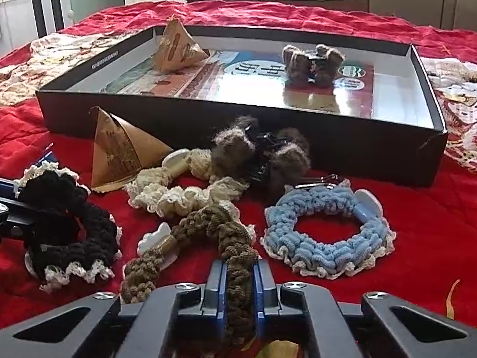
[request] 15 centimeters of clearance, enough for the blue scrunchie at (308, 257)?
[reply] Yes
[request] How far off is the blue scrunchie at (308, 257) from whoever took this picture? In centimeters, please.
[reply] 17.4 centimeters
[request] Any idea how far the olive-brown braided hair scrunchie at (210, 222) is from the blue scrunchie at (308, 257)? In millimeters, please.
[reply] 49 millimeters
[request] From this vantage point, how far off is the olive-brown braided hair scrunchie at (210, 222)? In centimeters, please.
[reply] 17.2 centimeters
